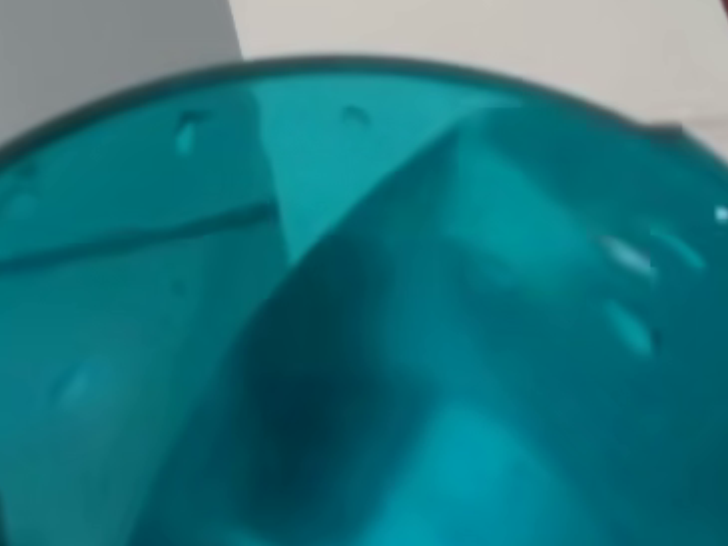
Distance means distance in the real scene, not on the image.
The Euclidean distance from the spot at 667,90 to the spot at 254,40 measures 0.141m.
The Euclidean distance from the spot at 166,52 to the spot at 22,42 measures 0.061m.
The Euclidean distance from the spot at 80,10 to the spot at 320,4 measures 0.162m.
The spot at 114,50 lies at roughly 0.455m from the camera.
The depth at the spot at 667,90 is 0.239m.
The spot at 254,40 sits 0.344m from the camera.
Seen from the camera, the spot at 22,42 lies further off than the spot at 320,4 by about 0.114m.
